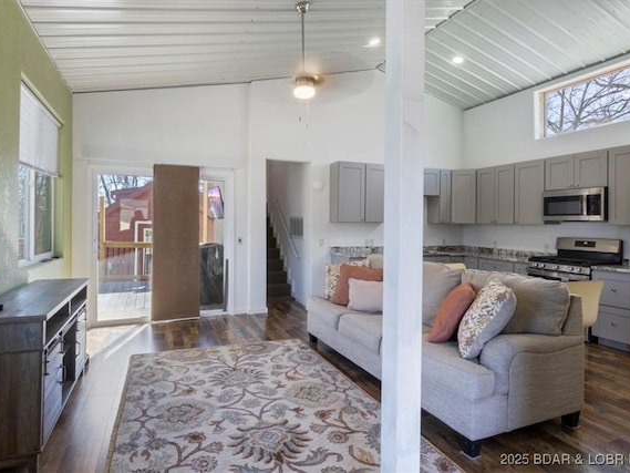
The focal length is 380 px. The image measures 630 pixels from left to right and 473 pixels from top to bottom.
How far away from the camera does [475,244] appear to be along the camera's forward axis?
22.4 feet

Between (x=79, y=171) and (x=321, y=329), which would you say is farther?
(x=79, y=171)

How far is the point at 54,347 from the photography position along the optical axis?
2.33 m

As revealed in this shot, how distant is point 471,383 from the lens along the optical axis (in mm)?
2161

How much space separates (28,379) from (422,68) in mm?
2475

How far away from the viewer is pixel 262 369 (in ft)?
11.3

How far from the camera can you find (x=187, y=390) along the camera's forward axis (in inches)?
117

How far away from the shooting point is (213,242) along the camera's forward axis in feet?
18.3

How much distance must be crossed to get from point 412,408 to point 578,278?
155 inches

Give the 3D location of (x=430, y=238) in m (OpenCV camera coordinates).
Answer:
(2.07, 0.04, 6.84)

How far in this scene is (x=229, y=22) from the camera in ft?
11.5

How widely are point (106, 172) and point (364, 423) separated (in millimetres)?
4345

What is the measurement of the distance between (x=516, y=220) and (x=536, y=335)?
366 cm

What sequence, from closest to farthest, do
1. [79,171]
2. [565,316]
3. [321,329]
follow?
[565,316] < [321,329] < [79,171]

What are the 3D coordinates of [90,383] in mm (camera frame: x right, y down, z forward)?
(-1892, 1239, 3107)

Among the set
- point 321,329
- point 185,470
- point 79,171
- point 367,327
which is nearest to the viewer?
point 185,470

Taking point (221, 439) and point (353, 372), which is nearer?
point (221, 439)

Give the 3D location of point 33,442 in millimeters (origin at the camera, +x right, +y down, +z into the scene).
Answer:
(-1502, 1100, 1964)

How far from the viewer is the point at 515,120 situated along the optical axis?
5995mm

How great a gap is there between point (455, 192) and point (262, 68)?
12.4ft

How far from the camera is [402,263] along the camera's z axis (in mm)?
1500

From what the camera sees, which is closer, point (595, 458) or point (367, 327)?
point (595, 458)

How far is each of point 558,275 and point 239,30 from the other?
15.1 feet
